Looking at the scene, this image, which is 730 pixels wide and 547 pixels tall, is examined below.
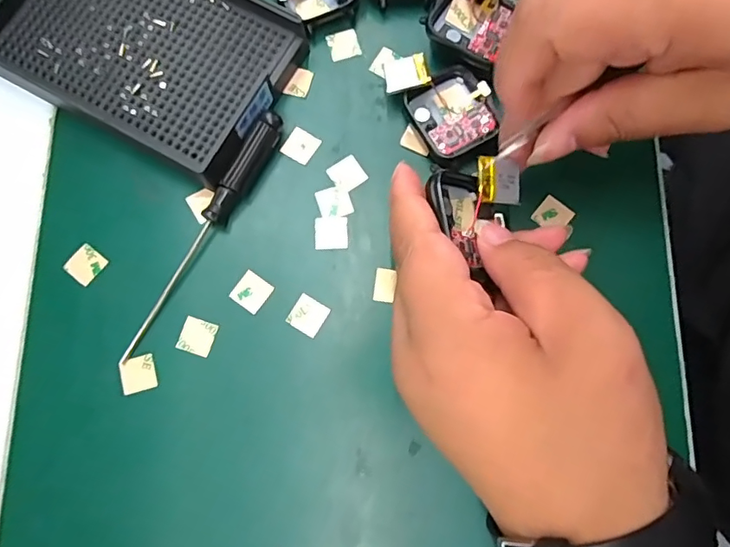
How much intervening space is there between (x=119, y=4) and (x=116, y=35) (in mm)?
18

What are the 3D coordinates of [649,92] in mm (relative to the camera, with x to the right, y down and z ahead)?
(98, -62, 176)

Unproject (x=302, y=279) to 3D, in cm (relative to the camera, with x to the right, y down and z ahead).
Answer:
(-2.9, 0.3, 23.8)

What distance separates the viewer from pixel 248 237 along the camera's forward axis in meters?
0.242

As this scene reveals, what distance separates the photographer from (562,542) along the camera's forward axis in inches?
6.07

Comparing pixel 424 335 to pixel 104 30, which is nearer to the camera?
pixel 424 335

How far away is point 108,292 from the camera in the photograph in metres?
0.240

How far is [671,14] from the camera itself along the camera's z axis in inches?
5.79

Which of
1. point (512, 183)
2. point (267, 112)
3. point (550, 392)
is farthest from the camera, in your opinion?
point (267, 112)

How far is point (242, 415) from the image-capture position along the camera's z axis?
0.752ft

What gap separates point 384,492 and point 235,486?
65 millimetres

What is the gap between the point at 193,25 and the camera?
0.250 metres

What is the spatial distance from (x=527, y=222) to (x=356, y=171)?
86mm

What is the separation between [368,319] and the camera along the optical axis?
0.234 meters

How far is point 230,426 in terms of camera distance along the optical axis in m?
0.228

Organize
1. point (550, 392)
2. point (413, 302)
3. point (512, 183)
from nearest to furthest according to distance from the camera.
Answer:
point (550, 392), point (413, 302), point (512, 183)

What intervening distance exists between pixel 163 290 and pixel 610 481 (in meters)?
0.197

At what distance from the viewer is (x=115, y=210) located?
0.810 ft

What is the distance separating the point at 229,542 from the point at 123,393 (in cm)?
8.0

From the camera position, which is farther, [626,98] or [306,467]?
[306,467]

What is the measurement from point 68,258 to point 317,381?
0.132 metres

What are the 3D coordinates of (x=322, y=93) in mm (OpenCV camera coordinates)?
(-21, -90, 256)

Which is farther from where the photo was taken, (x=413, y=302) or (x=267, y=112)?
(x=267, y=112)
